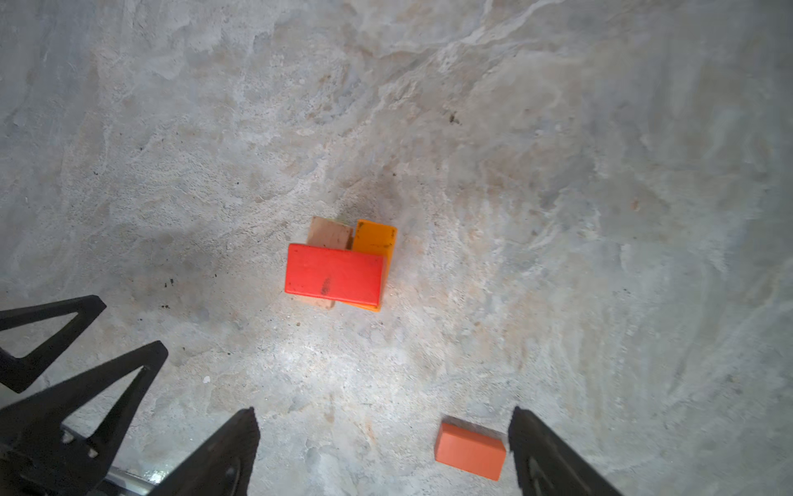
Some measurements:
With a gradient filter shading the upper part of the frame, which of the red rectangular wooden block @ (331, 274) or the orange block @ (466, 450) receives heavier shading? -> the red rectangular wooden block
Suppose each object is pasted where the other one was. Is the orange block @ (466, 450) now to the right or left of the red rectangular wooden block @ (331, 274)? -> left
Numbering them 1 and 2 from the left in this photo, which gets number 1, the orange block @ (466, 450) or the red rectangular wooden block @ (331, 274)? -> the red rectangular wooden block
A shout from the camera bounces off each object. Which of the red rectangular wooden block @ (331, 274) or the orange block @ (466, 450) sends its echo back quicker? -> the red rectangular wooden block
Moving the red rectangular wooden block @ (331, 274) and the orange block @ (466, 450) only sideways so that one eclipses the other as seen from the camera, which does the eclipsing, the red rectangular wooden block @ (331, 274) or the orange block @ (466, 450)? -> the red rectangular wooden block
